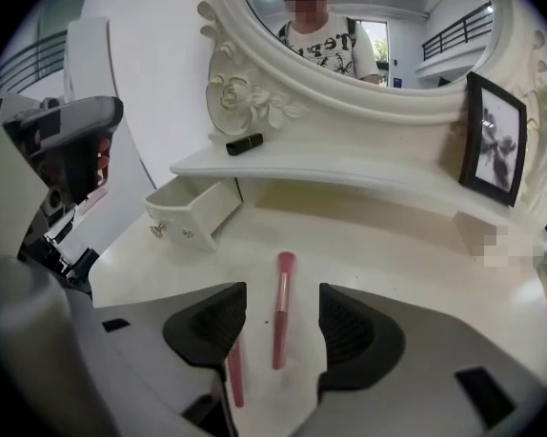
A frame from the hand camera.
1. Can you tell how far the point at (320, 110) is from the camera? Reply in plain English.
The point at (320, 110) appears at a camera distance of 0.185 metres.
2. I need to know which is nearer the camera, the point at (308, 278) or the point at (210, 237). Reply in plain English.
In this photo, of the point at (308, 278) and the point at (210, 237), the one closer to the camera is the point at (308, 278).
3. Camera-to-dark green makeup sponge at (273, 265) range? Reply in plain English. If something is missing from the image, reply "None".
None
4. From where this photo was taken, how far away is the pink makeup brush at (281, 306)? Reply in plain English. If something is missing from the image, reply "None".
The distance from the camera to the pink makeup brush at (281, 306) is 0.133 metres.
